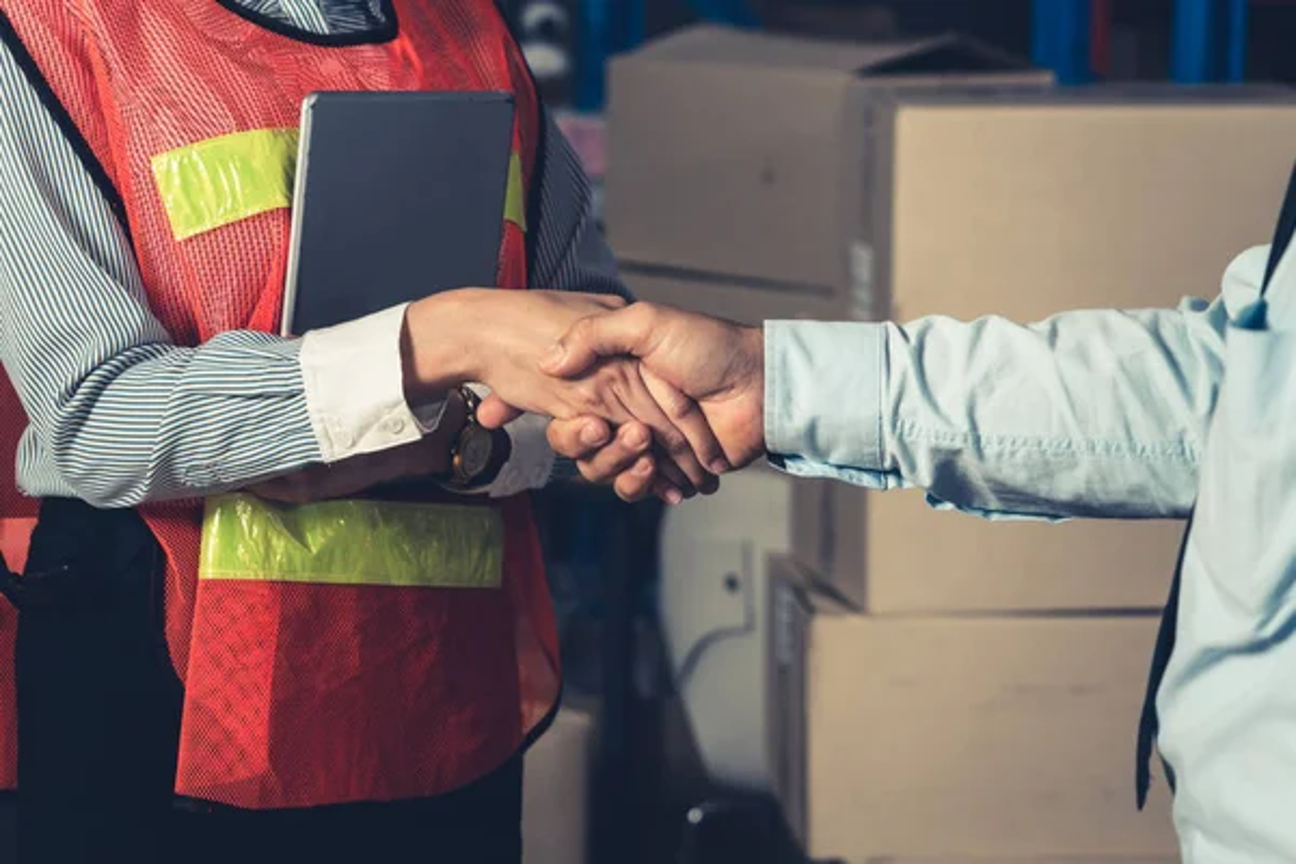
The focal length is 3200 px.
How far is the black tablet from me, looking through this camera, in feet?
8.1

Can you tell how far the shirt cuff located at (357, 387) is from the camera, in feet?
7.9

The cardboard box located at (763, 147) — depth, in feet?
12.6

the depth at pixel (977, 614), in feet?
11.0

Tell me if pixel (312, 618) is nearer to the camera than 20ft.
yes

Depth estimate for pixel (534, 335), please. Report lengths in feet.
8.3

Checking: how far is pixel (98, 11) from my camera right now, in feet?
8.0

